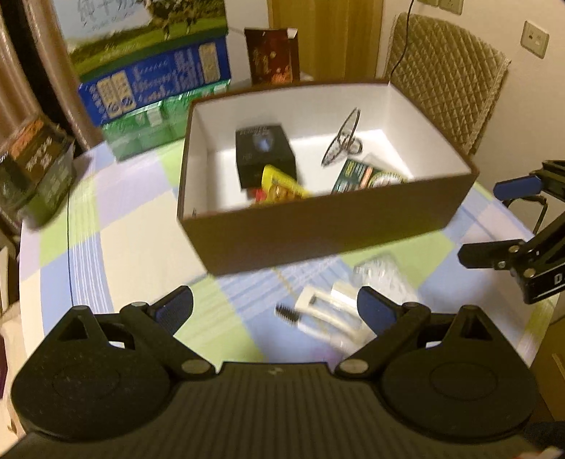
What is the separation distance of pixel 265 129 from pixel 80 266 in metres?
0.374

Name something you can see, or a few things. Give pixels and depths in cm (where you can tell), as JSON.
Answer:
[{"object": "small black brush", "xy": [287, 313], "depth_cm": 29.0}, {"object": "clear plastic packet", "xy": [384, 279]}, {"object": "brown box", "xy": [328, 225], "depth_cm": 27.7}, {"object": "checked tablecloth", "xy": [128, 247], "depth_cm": 35.5}]

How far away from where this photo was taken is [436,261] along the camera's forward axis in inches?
12.63

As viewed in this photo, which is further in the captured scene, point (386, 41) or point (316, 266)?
point (386, 41)

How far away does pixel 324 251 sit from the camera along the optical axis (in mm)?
324

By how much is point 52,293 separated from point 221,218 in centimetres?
33.6

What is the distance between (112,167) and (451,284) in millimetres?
627

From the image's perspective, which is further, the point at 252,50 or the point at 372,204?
the point at 252,50

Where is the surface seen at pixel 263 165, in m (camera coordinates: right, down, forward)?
(-0.025, -0.083, 0.345)

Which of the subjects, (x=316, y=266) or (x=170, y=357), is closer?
(x=170, y=357)

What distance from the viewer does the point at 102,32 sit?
0.261 meters

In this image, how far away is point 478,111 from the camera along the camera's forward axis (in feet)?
1.981

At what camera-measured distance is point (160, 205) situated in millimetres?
398

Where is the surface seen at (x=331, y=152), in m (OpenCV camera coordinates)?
(0.081, -0.126, 0.426)

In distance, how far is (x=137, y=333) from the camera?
0.236 feet

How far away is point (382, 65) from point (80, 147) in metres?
1.453

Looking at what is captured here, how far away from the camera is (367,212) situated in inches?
10.67

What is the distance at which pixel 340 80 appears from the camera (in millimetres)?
387
